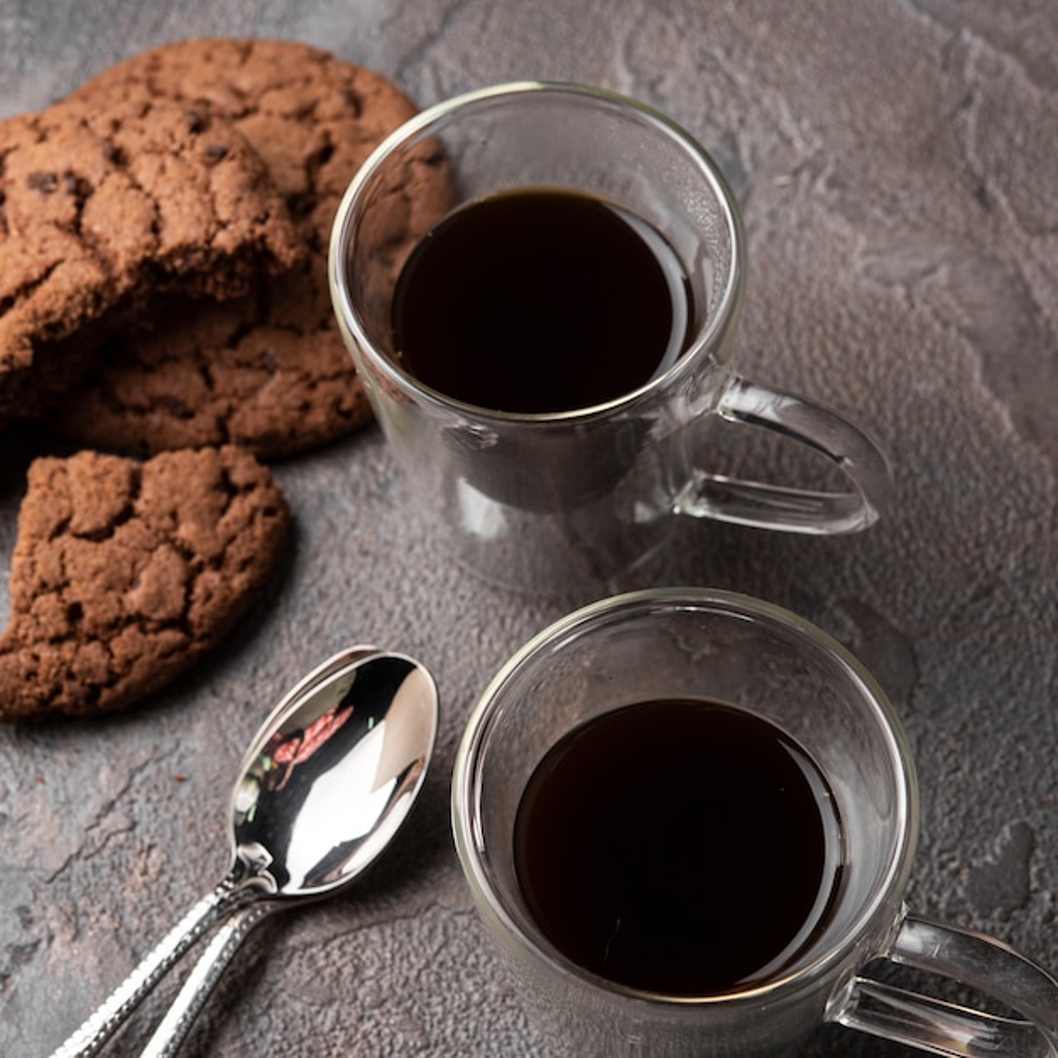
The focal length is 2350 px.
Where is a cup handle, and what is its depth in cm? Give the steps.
Pixel: (793, 499)
Endpoints: (698, 469), (891, 482)
Span in pixels = sqrt((891 - 698)**2 + (482 - 469)**2) = 193 px
Real span ~ 3.3 cm
Distance = focal length * real span / span in pixels = 2350 * 3.3 / 193 = 40.2 cm
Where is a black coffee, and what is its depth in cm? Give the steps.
Pixel: (678, 849)
Endpoints: (516, 828), (837, 866)
Span in pixels = sqrt((837 - 516)**2 + (866 - 828)**2) = 323 px
Real span ~ 5.0 cm
Distance = focal length * real span / span in pixels = 2350 * 5.0 / 323 = 36.4 cm
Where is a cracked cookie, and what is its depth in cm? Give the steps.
Pixel: (291, 316)
Endpoints: (203, 441), (308, 46)
Span in pixels = sqrt((308 - 203)**2 + (441 - 46)**2) = 409 px
Real span ~ 7.5 cm
Distance = focal length * real span / span in pixels = 2350 * 7.5 / 409 = 43.1 cm
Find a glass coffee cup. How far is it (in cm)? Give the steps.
Pixel: (604, 438)
Endpoints: (406, 124), (781, 529)
Span in pixels = sqrt((781 - 406)**2 + (529 - 124)**2) = 552 px
Real span ~ 9.5 cm
Distance = focal length * real span / span in pixels = 2350 * 9.5 / 552 = 40.4 cm
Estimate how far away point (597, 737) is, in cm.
37.6
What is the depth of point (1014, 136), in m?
0.46
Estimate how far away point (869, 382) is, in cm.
44.0
